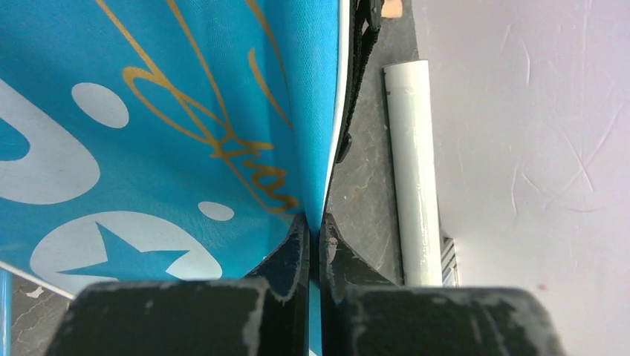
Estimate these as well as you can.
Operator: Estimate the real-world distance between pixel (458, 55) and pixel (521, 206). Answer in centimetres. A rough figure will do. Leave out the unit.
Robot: 31
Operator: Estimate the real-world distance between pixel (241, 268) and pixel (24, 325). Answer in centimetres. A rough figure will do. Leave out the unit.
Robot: 16
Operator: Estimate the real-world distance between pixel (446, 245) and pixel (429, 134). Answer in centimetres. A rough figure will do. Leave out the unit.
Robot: 35
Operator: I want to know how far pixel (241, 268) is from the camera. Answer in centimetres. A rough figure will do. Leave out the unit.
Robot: 19
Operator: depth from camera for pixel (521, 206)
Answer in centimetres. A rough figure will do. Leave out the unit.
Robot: 62
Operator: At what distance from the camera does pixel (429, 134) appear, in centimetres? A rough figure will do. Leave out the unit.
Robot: 50
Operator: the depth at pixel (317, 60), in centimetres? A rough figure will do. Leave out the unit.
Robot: 10
